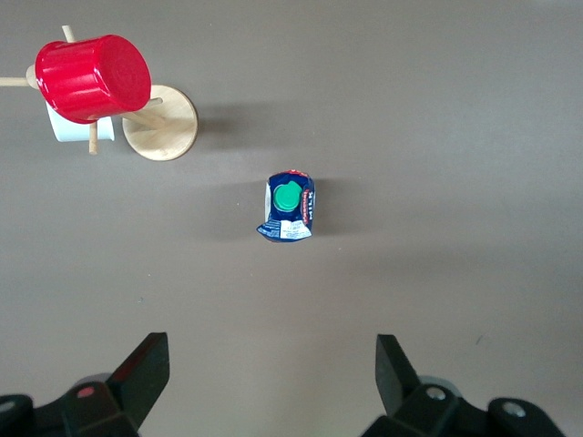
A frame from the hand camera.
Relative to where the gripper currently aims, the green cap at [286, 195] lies 0.1 cm to the right and 7.2 cm up.
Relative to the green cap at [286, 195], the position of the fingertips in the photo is lower.
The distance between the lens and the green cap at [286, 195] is 41.9 cm.
